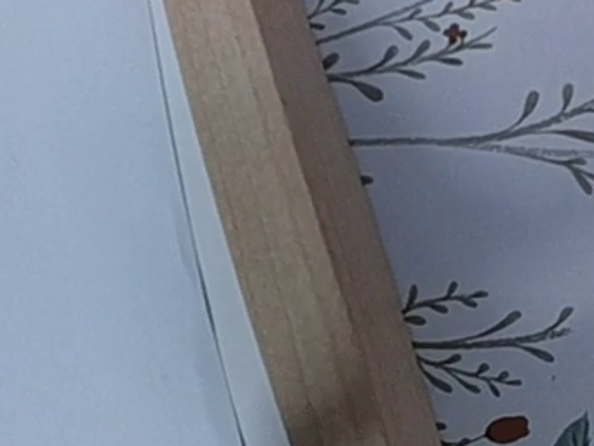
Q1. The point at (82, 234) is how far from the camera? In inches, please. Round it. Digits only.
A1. 6

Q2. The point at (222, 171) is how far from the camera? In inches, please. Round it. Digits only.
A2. 4

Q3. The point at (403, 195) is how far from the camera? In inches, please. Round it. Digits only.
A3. 4

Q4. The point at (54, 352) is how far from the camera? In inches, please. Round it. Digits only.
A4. 6

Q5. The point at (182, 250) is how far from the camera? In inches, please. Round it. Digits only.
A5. 5

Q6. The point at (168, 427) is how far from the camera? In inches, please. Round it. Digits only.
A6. 5

